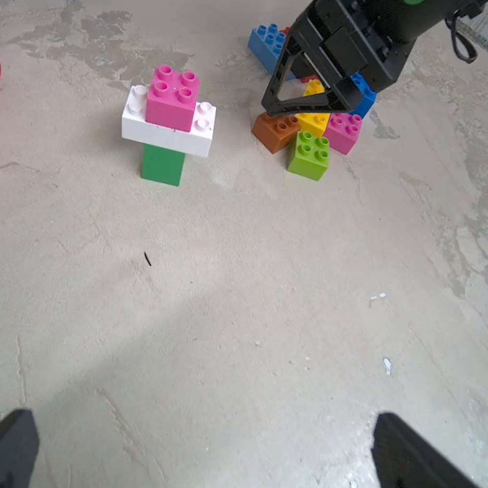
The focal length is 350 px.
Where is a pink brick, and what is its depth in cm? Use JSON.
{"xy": [174, 90], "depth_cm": 23.8}
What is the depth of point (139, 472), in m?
0.191
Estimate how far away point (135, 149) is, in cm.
29.9
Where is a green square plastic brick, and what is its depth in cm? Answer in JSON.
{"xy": [310, 149], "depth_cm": 31.0}
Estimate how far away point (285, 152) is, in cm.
33.3
